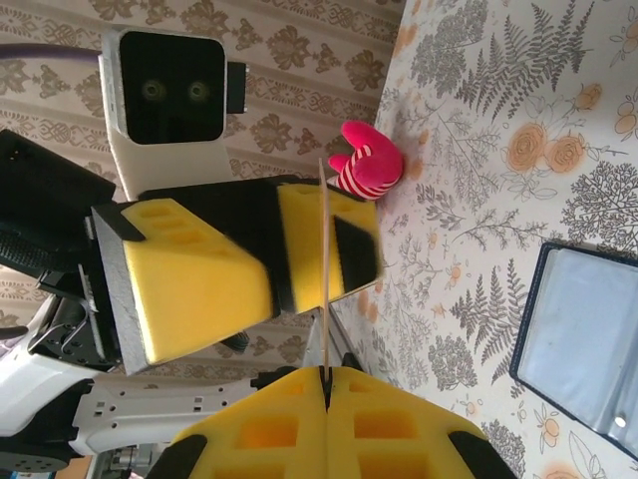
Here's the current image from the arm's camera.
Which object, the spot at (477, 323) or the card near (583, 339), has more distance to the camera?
the spot at (477, 323)
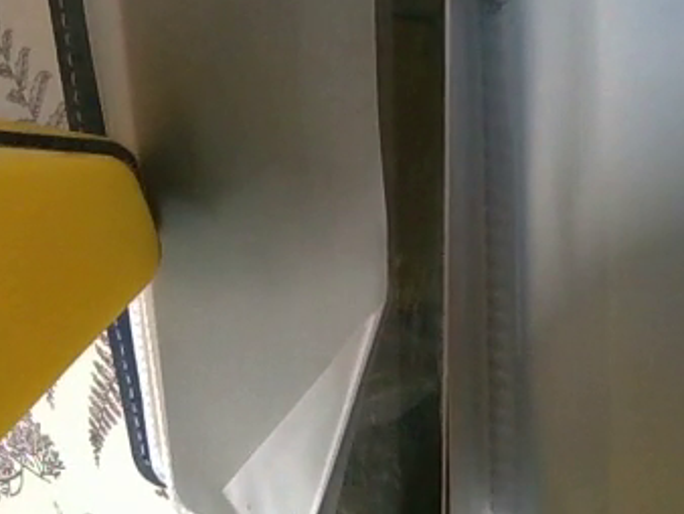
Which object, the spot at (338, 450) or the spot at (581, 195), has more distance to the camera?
the spot at (338, 450)
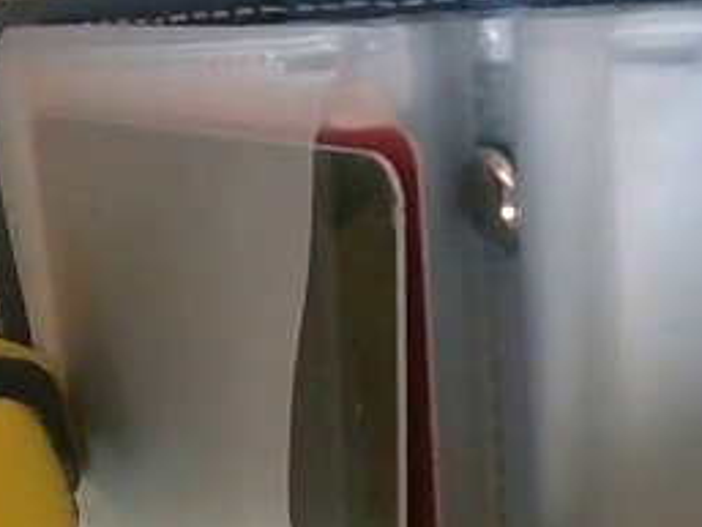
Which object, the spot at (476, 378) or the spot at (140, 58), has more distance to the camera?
the spot at (140, 58)
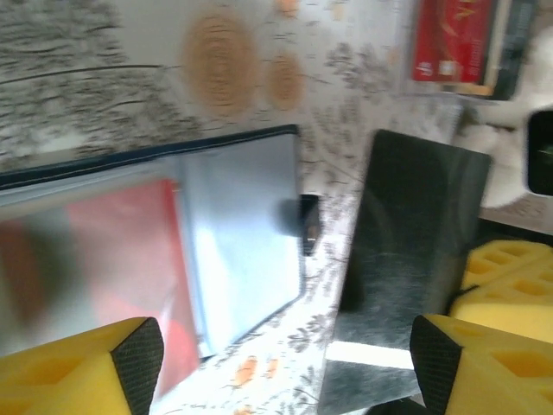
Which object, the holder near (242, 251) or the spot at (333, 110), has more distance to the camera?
the spot at (333, 110)
